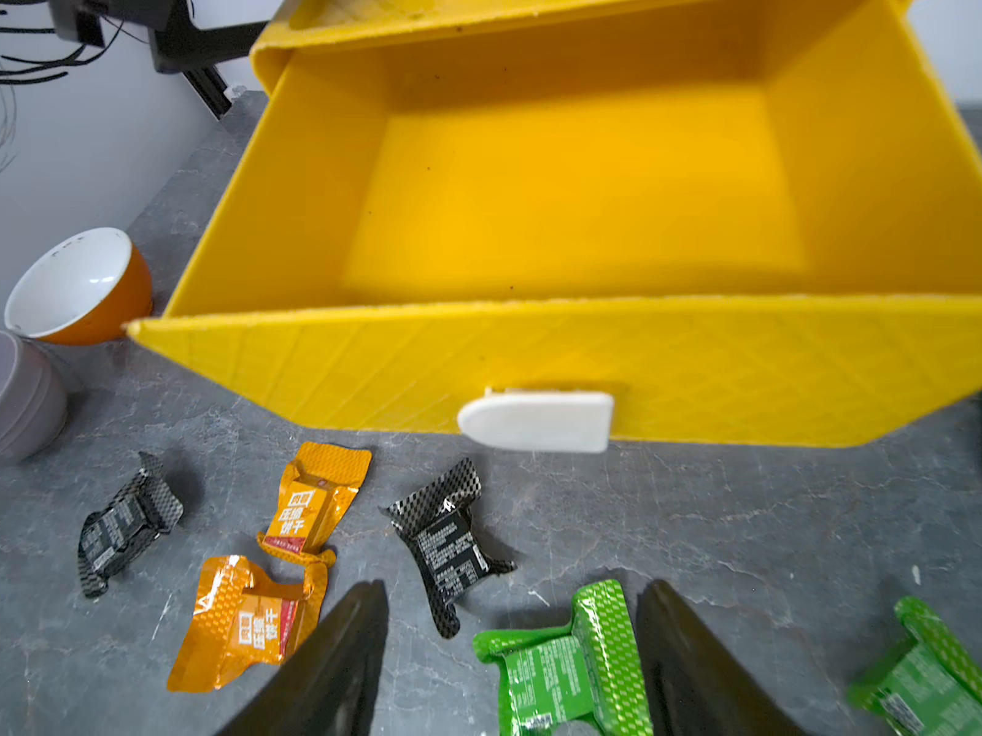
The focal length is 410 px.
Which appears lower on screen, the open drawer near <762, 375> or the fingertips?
the fingertips
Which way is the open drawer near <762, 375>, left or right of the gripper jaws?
right
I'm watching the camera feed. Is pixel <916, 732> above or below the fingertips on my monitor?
below
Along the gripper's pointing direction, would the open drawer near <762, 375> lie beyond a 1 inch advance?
no
